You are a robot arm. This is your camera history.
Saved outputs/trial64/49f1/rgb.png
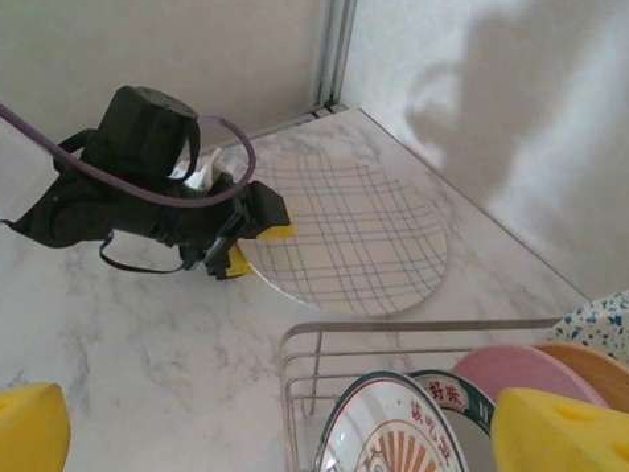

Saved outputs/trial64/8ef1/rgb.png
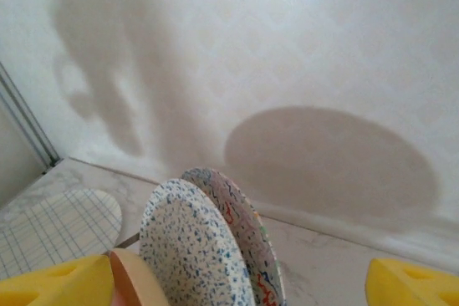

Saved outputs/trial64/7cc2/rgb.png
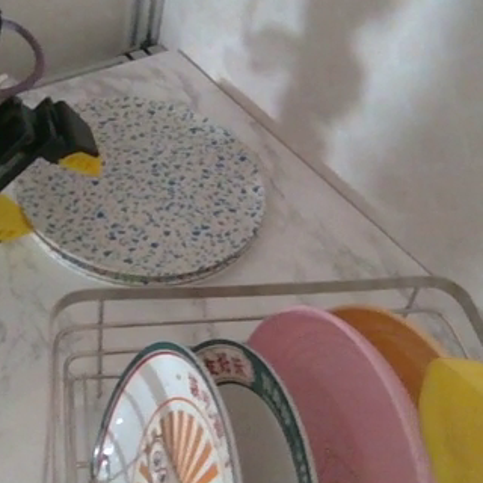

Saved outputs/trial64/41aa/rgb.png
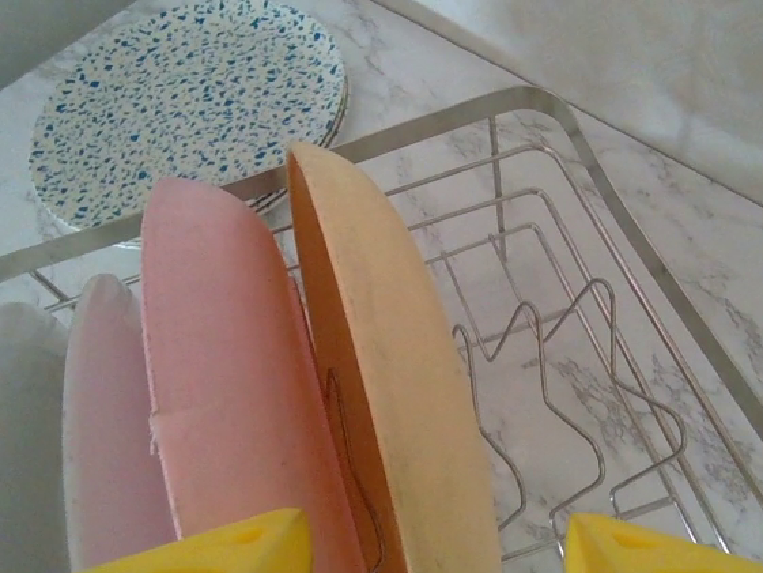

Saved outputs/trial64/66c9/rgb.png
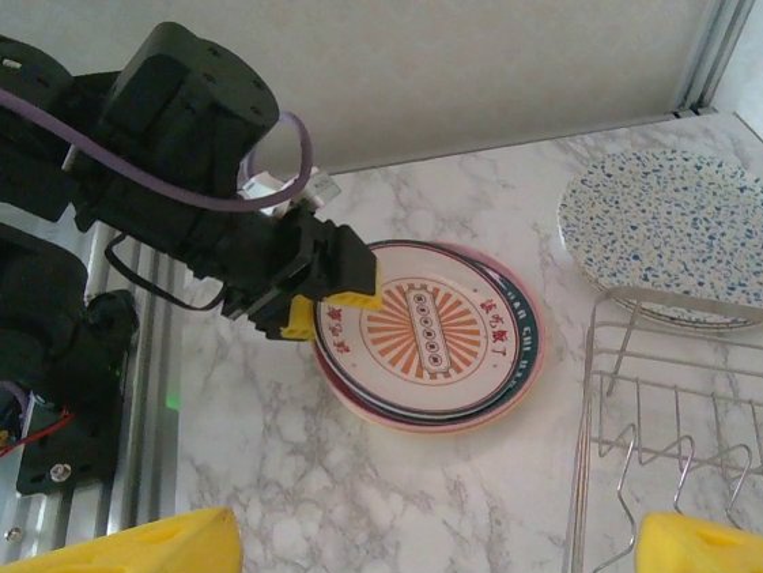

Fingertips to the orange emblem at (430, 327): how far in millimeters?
~389mm

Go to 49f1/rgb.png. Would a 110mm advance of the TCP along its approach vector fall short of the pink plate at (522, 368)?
yes

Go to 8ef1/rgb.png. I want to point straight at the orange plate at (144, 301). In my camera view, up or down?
down

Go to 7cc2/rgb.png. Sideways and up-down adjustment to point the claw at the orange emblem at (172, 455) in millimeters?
left by 2mm, then down by 220mm

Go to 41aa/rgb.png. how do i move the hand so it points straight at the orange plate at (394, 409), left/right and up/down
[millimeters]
left by 9mm, then up by 15mm

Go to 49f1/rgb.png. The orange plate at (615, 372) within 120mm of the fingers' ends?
no

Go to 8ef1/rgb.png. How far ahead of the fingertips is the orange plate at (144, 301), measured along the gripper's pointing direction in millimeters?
~135mm

